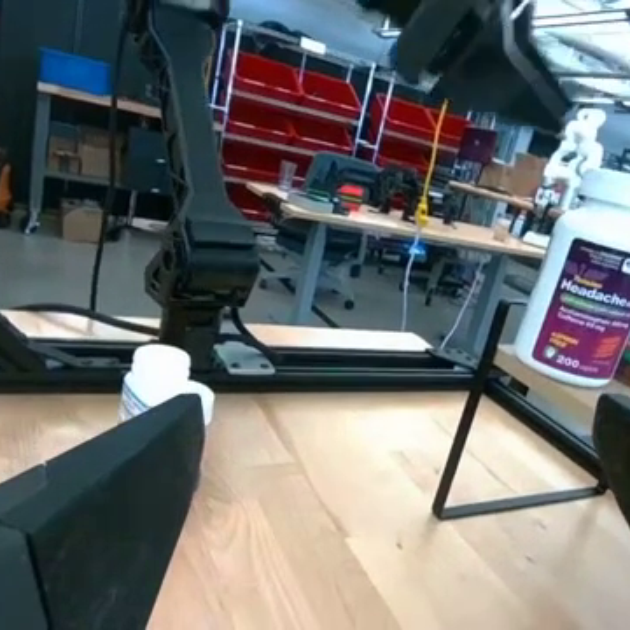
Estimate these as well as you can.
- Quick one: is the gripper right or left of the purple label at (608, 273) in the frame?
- Left.
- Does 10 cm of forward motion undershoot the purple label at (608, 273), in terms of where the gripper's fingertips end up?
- Yes.
